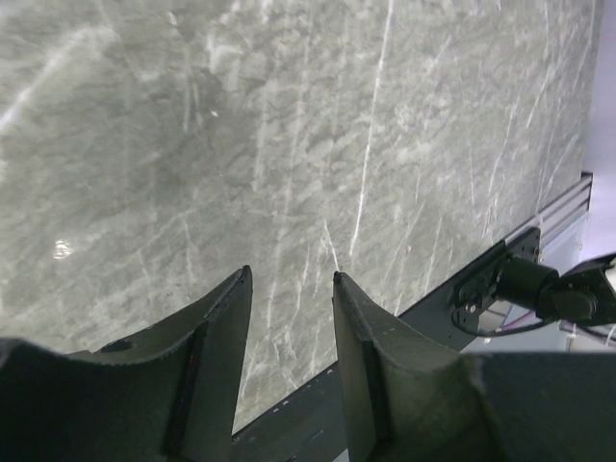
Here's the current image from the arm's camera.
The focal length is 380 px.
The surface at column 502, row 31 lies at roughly 0.394 metres from the camera.
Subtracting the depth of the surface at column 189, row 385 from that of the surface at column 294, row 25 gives 0.181 metres.
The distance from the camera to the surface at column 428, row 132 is 0.366 metres.
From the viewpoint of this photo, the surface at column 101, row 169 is 0.211 metres away.
